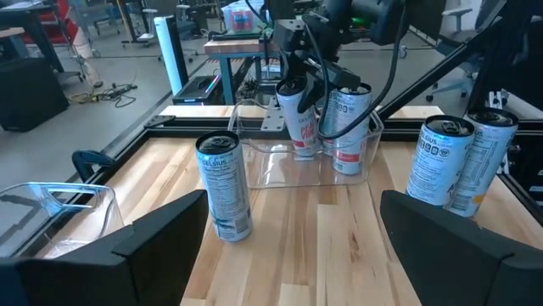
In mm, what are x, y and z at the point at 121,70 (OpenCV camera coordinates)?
(-2325, -1302, 4182)

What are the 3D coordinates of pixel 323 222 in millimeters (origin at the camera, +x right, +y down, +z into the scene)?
(77, 103, 421)

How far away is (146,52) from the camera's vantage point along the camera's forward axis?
15.887 feet

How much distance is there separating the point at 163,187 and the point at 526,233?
1.895 feet

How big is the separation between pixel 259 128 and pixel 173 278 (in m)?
0.572

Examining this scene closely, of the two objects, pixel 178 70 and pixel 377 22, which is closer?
pixel 377 22

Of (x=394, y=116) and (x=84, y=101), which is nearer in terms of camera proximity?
(x=394, y=116)

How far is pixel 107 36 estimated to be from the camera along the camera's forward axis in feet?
16.102

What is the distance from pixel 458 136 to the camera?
31.4 cm

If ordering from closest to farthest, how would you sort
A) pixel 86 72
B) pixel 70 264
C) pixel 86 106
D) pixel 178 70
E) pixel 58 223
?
pixel 70 264 → pixel 58 223 → pixel 178 70 → pixel 86 106 → pixel 86 72

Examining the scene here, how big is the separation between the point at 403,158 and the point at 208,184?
15.56 inches

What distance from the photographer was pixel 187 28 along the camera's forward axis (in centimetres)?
413.4

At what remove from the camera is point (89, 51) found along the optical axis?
153.02 inches

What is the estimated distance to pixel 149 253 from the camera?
0.214 ft

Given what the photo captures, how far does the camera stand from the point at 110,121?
111.58 inches

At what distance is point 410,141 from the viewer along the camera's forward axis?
1.939 feet

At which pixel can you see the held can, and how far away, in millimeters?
[299,119], 486 millimeters

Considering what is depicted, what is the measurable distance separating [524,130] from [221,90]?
1.667 meters
